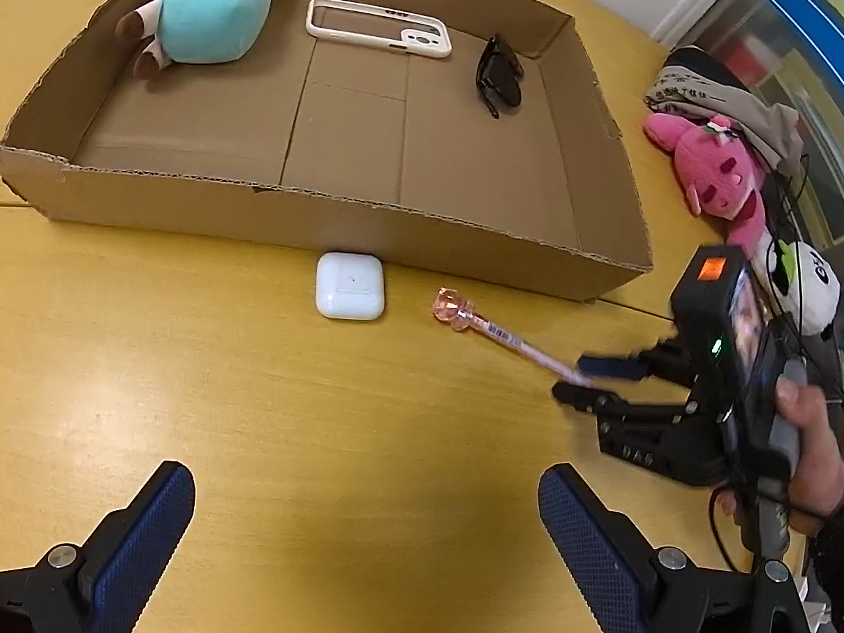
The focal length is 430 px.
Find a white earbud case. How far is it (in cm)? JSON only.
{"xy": [349, 294], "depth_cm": 25.3}
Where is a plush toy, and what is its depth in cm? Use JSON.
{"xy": [211, 0], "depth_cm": 22.1}
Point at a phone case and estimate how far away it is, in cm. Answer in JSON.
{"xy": [377, 28], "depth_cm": 35.5}
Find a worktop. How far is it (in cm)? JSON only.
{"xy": [93, 391], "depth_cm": 21.3}
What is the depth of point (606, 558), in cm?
7.1
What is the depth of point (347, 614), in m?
0.214
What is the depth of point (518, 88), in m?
0.359
